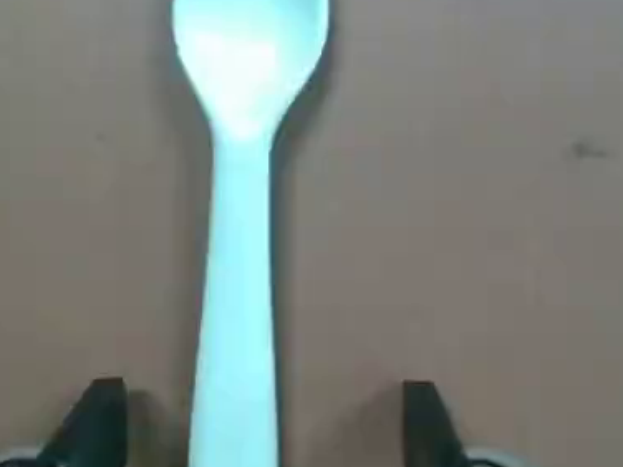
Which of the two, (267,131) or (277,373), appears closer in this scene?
(267,131)

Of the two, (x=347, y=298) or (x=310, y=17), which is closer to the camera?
(x=310, y=17)

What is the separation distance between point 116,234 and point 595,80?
0.11 meters

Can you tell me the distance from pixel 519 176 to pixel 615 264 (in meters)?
0.03

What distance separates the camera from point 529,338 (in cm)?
15.0

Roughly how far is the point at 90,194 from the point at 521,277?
4.02 inches

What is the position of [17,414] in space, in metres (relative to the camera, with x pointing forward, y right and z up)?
(0.165, -0.074, -0.046)

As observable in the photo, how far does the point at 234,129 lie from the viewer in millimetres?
133

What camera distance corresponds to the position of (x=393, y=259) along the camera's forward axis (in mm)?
149

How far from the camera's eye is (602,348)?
15.0 cm

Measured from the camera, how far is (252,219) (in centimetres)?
13.6

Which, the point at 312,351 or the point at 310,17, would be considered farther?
the point at 312,351

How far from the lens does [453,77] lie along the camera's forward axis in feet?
0.46

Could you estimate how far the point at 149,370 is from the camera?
0.16m

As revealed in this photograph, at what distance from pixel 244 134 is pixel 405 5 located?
0.04 m

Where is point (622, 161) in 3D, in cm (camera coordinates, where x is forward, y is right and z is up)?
(14.0, 6.8, 1.6)

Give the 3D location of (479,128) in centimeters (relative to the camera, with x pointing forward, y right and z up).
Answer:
(14.1, 3.7, 2.3)

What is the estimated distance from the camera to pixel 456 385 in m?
0.15

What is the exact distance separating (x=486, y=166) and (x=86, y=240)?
95 mm

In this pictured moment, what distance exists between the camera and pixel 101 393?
138 mm

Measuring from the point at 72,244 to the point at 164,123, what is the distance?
1.48 inches
